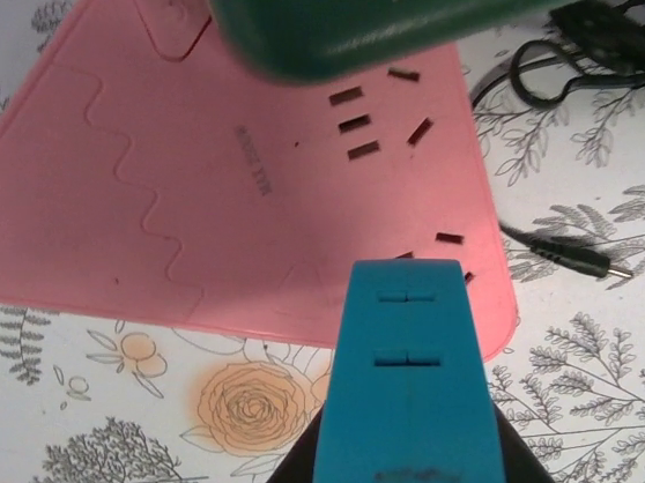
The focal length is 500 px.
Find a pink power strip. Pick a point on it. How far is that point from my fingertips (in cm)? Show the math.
Where the fingertips would meet: pixel (407, 413), depth ≈ 9.5 cm
Pink power strip: pixel (179, 193), depth ≈ 10.6 cm
Forward = object depth - fingertip depth = 10.6 - 9.5 = 1.1 cm
Right of the fingertips ≈ -4.8 cm
Down from the fingertips ≈ -4.3 cm
Straight-line distance = sqrt(forward^2 + right^2 + down^2) = sqrt(1.1^2 + (-4.8)^2 + (-4.3)^2) = 6.5 cm
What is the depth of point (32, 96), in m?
0.092
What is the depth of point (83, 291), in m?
0.107
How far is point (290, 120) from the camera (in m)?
0.108
